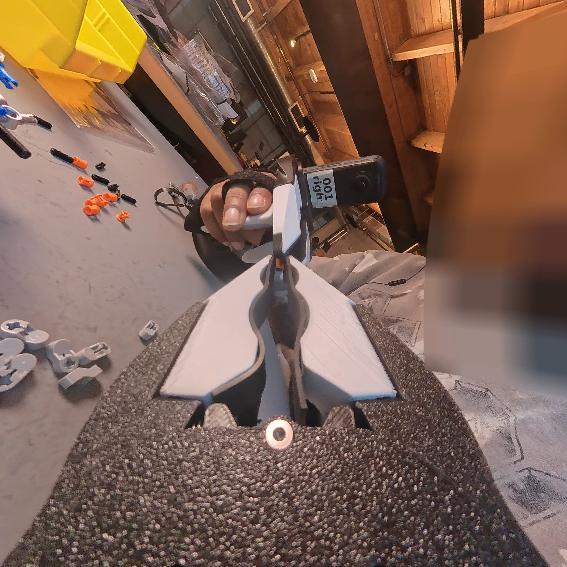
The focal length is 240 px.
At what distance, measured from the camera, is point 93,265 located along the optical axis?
15.9 cm

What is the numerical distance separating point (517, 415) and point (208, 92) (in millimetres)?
771

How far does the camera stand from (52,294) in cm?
12.6

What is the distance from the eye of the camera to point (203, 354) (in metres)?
0.075

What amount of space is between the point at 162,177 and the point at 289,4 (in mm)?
6259

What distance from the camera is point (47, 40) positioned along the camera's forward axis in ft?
0.696

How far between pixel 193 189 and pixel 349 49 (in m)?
4.208

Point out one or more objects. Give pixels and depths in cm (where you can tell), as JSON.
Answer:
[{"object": "grey table", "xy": [92, 276], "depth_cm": 15.4}, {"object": "small orange connector", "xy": [278, 262]}]

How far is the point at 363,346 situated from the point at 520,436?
0.229 m

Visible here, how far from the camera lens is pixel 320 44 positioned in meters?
3.159

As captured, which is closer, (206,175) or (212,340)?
(212,340)

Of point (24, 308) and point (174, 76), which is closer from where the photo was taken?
point (24, 308)

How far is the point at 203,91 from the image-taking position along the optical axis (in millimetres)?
543

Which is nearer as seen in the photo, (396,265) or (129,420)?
(129,420)

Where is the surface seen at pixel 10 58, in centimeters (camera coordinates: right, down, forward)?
(-25.3, -20.9, 22.0)

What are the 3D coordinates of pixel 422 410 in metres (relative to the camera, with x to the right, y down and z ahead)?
(0.035, 0.032, 0.061)

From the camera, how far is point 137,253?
207mm

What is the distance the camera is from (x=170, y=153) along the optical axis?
490mm
